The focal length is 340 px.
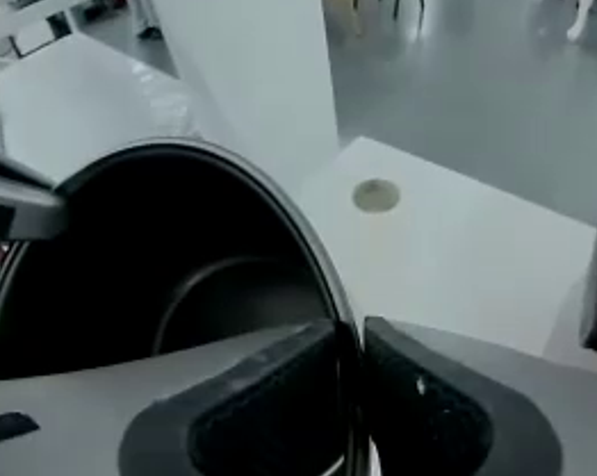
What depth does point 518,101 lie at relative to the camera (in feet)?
4.45

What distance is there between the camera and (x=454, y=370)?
0.253 ft

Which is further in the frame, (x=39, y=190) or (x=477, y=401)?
(x=39, y=190)

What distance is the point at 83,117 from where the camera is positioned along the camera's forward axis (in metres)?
1.09

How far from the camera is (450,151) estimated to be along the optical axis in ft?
4.23

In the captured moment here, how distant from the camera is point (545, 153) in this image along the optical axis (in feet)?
3.76

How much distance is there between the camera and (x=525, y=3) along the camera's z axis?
6.515 feet

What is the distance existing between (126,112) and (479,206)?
108.4cm

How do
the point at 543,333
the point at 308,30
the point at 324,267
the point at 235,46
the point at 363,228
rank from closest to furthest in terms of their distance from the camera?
the point at 324,267 < the point at 543,333 < the point at 363,228 < the point at 235,46 < the point at 308,30

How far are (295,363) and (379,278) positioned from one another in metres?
0.26

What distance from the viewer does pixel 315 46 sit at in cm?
61.9

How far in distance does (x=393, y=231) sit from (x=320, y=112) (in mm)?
462

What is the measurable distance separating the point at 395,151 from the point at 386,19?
7.775 feet

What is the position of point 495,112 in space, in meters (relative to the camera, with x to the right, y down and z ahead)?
(0.914, -0.554, 1.351)

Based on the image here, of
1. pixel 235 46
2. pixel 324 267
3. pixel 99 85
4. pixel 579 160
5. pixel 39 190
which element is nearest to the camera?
pixel 324 267

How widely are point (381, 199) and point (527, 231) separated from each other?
0.17m

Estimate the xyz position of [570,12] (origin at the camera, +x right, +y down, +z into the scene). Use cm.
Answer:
(210.0, -165.5, 175.7)

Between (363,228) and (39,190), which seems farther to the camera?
(363,228)

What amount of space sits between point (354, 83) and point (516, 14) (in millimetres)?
1556

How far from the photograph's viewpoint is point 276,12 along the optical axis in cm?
52.3

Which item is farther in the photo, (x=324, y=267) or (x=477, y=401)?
(x=324, y=267)

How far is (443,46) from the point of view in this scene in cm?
178.8

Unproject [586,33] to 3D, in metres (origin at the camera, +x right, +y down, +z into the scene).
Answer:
(1.957, -1.307, 1.552)
